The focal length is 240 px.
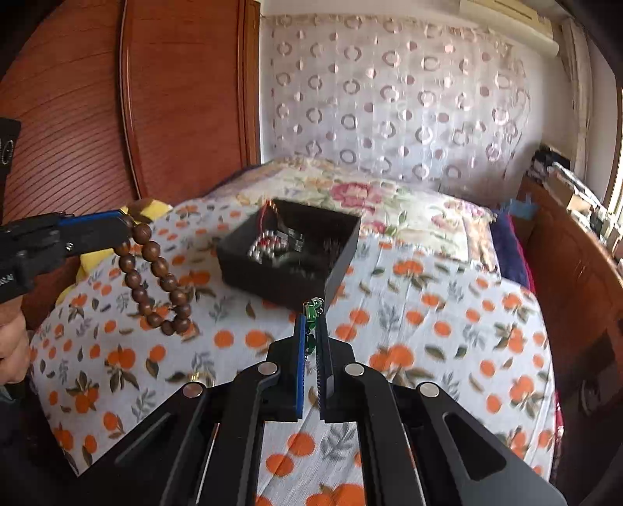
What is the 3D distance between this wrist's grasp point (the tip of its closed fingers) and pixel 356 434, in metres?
0.107

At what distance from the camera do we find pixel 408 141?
1674 mm

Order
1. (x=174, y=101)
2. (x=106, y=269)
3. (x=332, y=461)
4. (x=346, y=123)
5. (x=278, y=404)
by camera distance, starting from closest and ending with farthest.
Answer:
(x=278, y=404), (x=332, y=461), (x=106, y=269), (x=174, y=101), (x=346, y=123)

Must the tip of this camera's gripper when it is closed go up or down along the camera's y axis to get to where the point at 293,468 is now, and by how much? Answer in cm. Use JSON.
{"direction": "down", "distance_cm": 11.7}

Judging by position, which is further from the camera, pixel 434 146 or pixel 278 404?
pixel 434 146

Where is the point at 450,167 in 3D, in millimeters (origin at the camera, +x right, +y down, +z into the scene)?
(1169, -787, 1634)

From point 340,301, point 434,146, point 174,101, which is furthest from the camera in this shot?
point 434,146

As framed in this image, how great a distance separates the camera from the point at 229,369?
195 mm

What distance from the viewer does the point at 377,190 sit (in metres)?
1.151

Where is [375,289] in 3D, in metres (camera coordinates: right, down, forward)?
(0.077, 0.031, 0.273)

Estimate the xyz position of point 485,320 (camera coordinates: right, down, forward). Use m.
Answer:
(0.213, 0.070, 0.228)

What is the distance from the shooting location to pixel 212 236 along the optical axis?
0.353 meters

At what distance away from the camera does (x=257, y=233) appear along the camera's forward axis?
0.306 m

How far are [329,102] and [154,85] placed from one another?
1534 millimetres

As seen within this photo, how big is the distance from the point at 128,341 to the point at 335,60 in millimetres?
2202

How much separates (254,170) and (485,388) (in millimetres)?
1351

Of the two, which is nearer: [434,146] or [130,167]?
[130,167]

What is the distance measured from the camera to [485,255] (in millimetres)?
782

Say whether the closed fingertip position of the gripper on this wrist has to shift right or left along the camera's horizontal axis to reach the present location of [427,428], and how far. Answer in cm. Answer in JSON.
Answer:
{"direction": "right", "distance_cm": 3.3}

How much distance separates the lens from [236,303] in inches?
10.02

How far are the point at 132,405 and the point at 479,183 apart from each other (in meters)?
2.263

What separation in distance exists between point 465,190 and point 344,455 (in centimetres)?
213.3

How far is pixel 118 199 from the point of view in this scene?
684mm

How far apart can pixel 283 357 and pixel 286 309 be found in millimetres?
161

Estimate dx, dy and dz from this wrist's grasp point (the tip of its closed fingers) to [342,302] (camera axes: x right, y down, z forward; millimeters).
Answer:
(35, 7, 128)

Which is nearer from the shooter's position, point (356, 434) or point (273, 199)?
point (356, 434)

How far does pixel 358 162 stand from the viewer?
1.963 m
